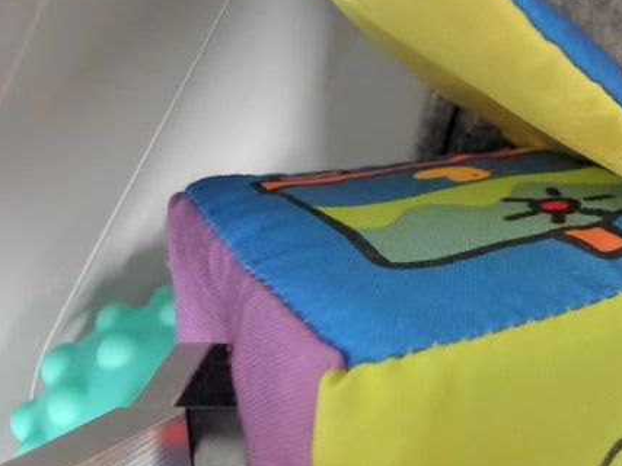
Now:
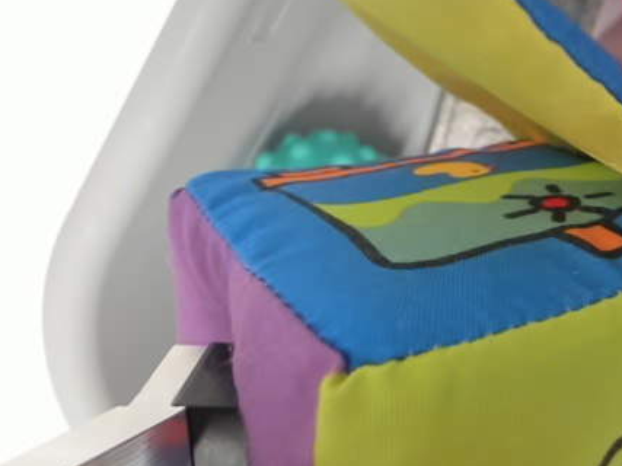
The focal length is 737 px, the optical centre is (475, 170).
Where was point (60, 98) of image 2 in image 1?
out of view
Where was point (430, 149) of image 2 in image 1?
hidden
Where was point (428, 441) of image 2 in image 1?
moved
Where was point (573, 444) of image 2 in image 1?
moved
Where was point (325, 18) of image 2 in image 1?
[171, 92]
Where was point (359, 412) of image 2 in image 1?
moved
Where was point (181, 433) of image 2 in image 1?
on the gripper
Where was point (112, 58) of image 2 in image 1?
out of view
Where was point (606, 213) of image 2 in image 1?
on the gripper
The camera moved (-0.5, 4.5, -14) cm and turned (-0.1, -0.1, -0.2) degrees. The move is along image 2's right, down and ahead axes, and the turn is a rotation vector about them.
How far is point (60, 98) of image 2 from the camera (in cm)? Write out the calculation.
Same point in image 1: out of view, so can't triangulate
Depth by eye ≈ 34.1 cm
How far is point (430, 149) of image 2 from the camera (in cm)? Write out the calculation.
Same point in image 1: hidden, so can't triangulate
Depth by eye ≈ 32.8 cm
